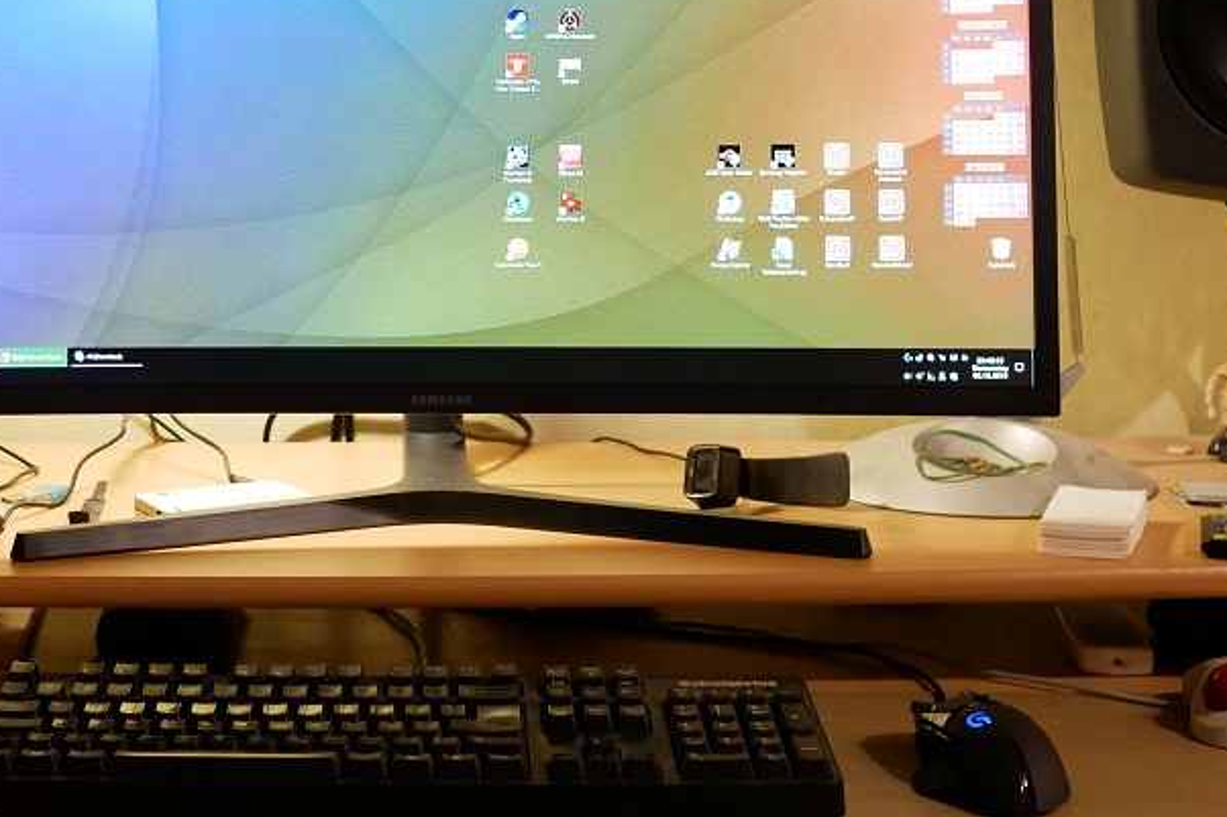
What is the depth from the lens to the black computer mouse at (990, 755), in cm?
121.3
